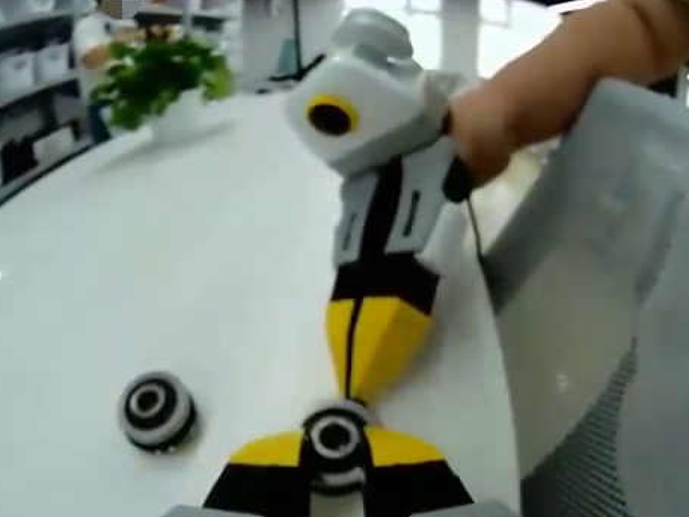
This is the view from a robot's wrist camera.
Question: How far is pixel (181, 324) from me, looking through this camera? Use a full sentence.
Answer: From the lens, pixel (181, 324) is about 0.193 m away.

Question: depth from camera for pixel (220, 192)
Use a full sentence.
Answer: From the lens, pixel (220, 192) is about 0.376 m away.

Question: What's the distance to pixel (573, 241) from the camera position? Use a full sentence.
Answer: The distance from the camera to pixel (573, 241) is 0.185 m.

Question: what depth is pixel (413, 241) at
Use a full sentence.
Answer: The camera is separated from pixel (413, 241) by 0.137 m.

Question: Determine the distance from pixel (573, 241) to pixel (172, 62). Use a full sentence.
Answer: The actual distance between pixel (573, 241) and pixel (172, 62) is close to 0.748 m.

